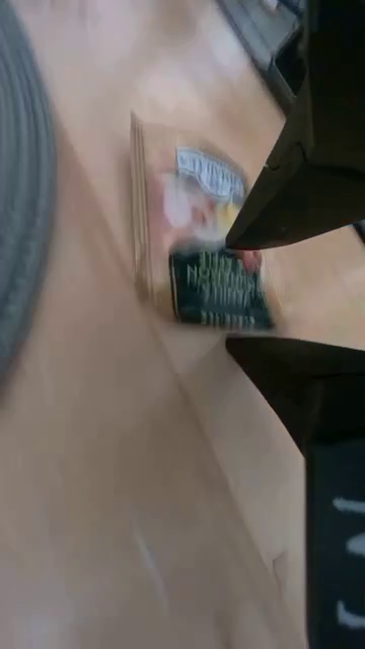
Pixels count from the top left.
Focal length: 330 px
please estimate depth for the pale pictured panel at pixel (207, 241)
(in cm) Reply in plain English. Somewhere near 11.7 cm.
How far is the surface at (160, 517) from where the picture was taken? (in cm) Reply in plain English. That's 7.5 cm.
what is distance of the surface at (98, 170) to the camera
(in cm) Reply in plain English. Depth: 11.3 cm.
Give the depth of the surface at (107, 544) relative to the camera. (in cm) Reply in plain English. Roughly 6.7 cm.
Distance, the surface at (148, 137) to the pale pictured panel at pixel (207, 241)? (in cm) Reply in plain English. Looks like 5.1 cm.
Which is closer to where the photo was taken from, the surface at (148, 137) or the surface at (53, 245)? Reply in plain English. The surface at (53, 245) is nearer the lens.
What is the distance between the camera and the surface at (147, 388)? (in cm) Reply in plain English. Close to 8.8 cm.
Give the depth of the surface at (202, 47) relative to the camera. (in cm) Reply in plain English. Close to 22.7 cm.
